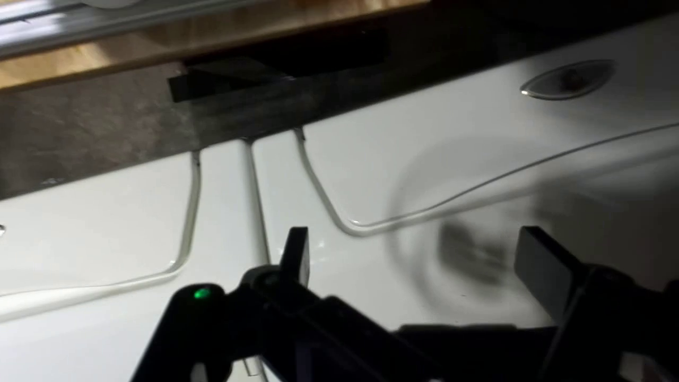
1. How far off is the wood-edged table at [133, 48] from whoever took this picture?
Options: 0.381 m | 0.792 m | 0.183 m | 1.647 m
0.381 m
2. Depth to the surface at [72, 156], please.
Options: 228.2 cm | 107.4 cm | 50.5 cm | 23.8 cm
107.4 cm
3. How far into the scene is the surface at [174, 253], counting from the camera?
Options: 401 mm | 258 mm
401 mm
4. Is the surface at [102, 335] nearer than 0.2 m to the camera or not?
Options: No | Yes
No
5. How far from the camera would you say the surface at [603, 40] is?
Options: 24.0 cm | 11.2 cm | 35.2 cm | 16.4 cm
35.2 cm
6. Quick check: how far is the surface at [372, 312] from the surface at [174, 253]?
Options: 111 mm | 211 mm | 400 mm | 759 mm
211 mm
